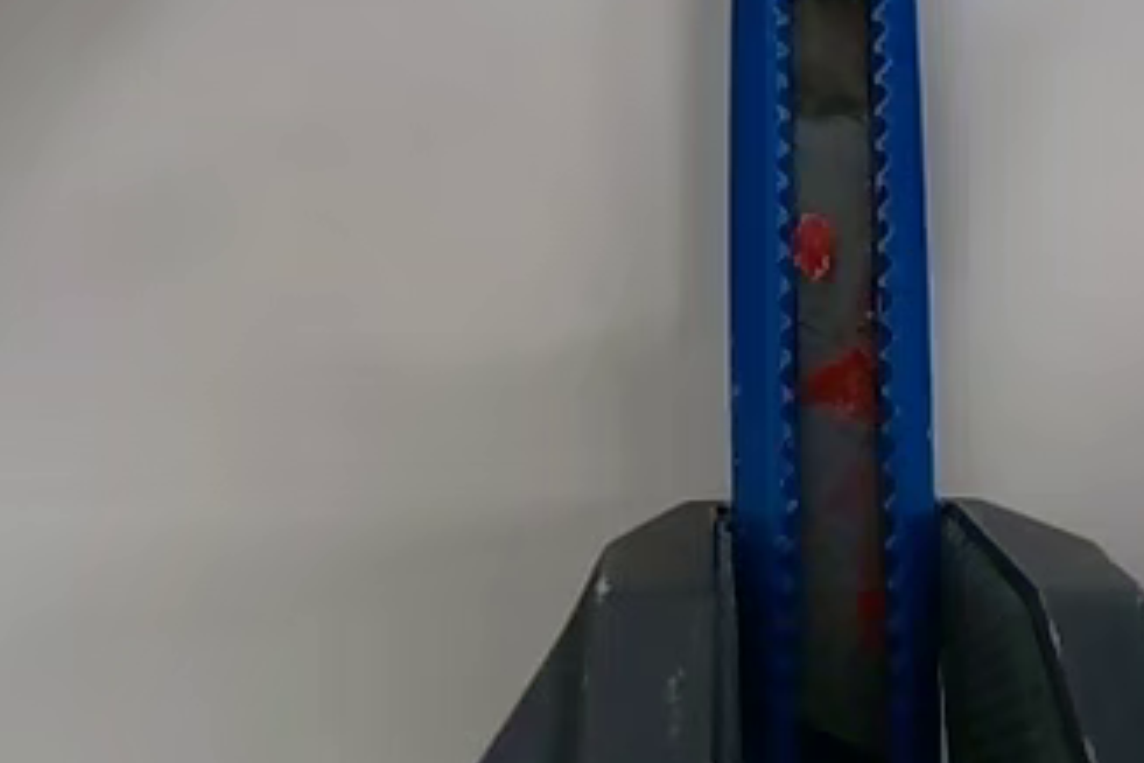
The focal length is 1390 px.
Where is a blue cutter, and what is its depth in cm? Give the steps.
Position in the image: (834, 313)
Edges: (733, 310), (929, 307)
Apparent size = √((929 − 733)² + (310 − 307)²) = 196 px
Real size ≈ 1.5 cm
Depth = focal length × real size / apparent size = 1390 × 1.5 / 196 = 10.6 cm
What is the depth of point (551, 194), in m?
0.116
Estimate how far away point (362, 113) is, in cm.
12.0
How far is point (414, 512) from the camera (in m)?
0.109
